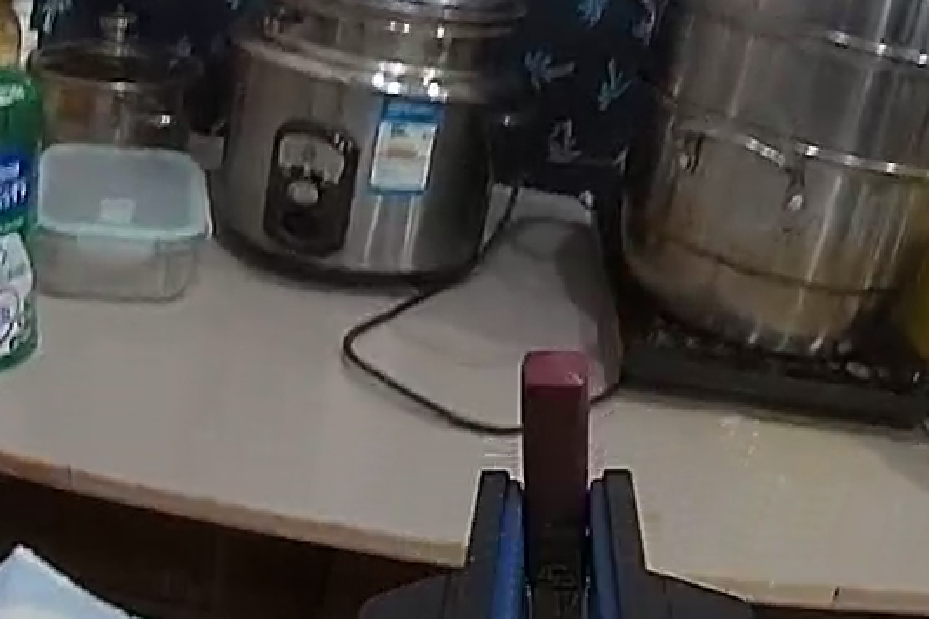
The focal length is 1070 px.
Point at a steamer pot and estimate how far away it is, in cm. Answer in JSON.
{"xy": [815, 134], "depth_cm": 75.4}
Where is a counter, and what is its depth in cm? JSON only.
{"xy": [275, 416], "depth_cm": 67.9}
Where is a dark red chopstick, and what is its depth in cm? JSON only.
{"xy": [557, 416], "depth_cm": 11.7}
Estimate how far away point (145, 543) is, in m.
0.636
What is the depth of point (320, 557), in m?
0.646
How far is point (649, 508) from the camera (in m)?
0.676
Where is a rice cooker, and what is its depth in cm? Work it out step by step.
Position in the image: (362, 134)
Endpoints: (230, 98), (490, 136)
Size in pixels = √((490 − 230)² + (136 − 98)²) = 263 px
True size ≈ 21.7 cm
Depth = focal length × true size ÷ size in pixels = 1070 × 21.7 ÷ 263 = 88.3 cm
